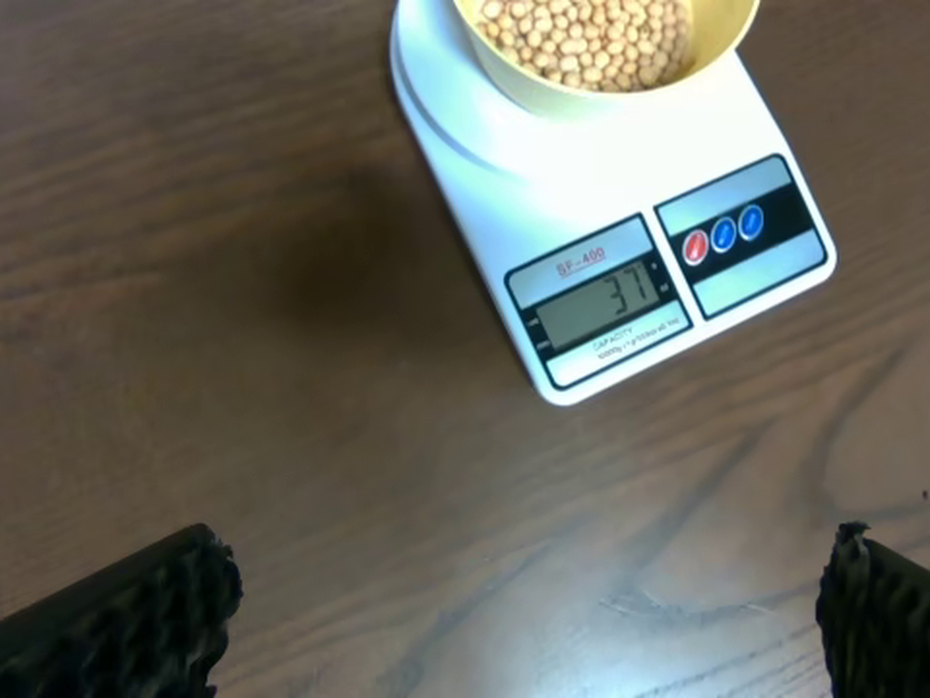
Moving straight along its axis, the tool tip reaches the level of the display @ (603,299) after 18.2 cm.
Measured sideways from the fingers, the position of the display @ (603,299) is 2.9 cm to the right.
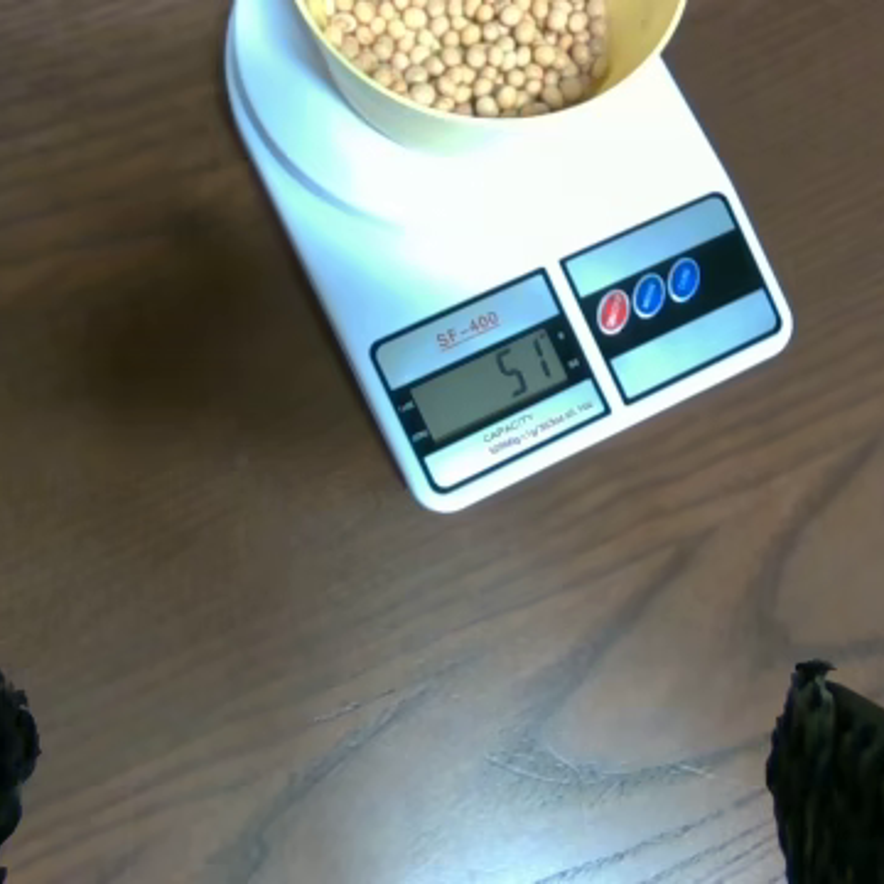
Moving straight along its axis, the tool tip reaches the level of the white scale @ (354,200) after 20.0 cm.
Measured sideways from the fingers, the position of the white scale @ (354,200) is 1.9 cm to the left.
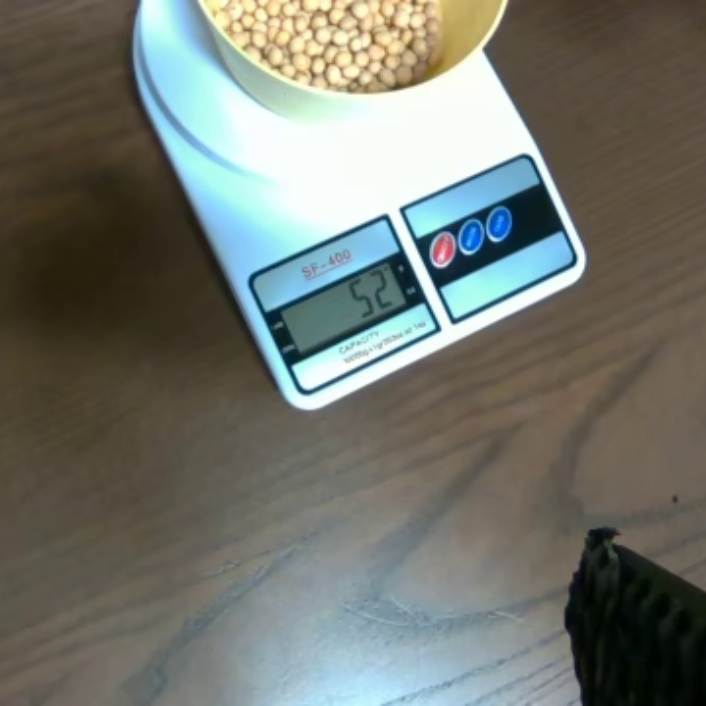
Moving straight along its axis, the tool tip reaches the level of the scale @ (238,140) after 20.2 cm.
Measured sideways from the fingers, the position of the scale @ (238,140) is 1.7 cm to the left.
